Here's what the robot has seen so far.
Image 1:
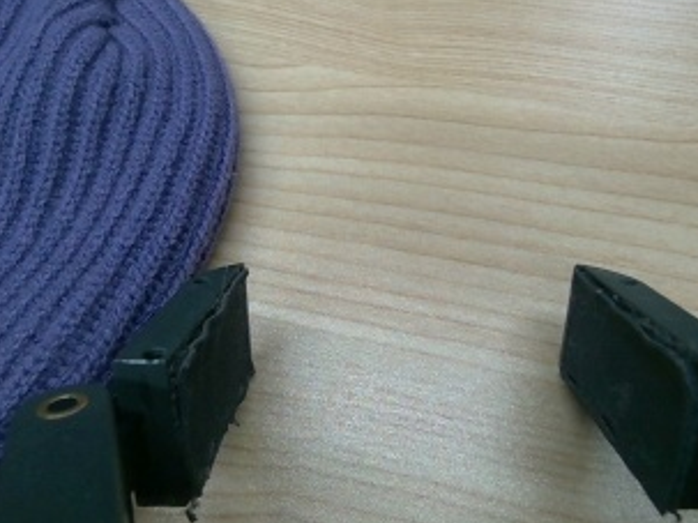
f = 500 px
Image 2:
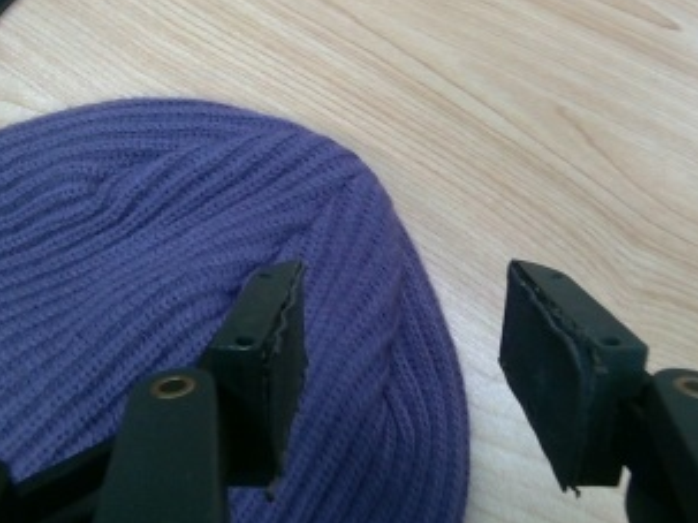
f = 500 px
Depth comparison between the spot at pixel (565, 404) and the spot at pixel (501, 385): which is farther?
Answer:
The spot at pixel (501, 385)
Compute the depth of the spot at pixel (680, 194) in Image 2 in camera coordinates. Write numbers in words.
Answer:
Seventeen centimetres
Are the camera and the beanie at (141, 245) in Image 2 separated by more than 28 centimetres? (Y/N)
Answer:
N
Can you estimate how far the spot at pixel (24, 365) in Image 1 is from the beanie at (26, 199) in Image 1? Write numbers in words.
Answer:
Five centimetres
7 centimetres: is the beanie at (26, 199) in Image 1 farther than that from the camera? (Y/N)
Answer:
Y
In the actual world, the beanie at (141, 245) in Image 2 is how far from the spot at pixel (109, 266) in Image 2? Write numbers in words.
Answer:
One centimetre
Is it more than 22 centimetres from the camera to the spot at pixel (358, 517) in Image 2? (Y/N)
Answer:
N
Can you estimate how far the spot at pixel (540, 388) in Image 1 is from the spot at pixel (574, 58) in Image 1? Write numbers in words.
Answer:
Ten centimetres
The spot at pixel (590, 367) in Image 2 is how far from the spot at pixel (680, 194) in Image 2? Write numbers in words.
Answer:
Fourteen centimetres
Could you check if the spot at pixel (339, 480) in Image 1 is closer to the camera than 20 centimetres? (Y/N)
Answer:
Y
